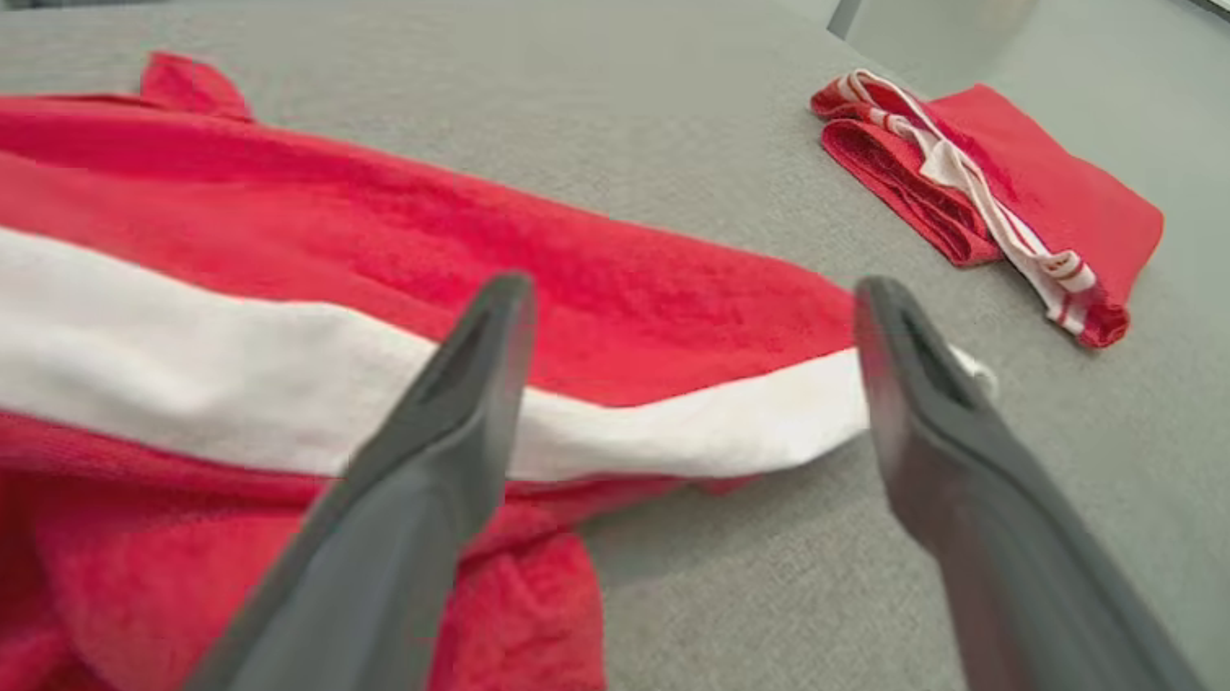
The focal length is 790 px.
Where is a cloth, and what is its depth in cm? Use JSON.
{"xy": [1005, 201], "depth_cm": 40.5}
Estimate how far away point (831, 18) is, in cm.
121.8
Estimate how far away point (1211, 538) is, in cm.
31.4
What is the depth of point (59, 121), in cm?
15.9
